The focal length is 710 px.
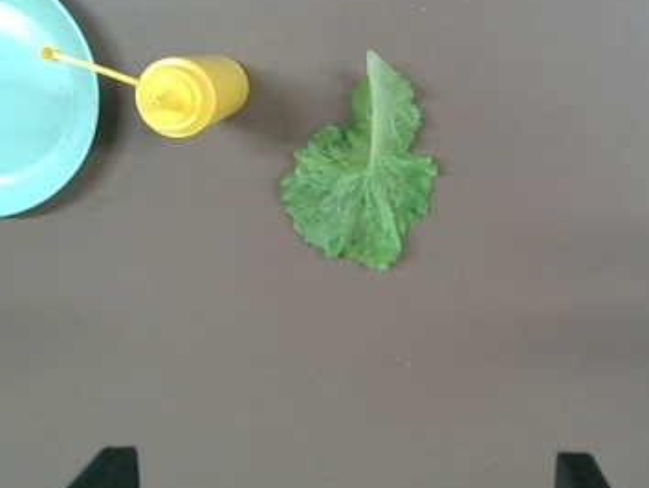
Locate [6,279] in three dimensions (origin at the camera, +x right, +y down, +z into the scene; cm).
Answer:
(-26.3, 2.9, 62.3)

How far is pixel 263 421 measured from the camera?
2.107 feet

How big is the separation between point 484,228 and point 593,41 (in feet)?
0.572

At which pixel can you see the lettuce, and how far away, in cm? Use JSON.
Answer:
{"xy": [360, 173], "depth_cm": 56.2}

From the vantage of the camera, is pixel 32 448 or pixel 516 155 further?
pixel 32 448

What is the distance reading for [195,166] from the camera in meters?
0.588

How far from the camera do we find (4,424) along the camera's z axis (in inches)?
25.92

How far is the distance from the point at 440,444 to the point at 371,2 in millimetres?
386

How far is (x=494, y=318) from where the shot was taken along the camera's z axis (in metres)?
0.603

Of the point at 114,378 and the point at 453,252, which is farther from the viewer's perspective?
the point at 114,378

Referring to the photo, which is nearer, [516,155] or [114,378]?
[516,155]

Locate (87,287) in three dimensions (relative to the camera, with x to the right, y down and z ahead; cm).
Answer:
(-19.7, 3.5, 62.1)

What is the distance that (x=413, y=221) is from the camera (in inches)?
23.03

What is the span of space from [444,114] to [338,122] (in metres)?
0.086

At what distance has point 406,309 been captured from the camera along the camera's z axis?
1.991ft

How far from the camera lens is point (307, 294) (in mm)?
609

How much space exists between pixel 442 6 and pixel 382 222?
17.8cm

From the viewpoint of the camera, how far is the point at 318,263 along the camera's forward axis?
0.601m
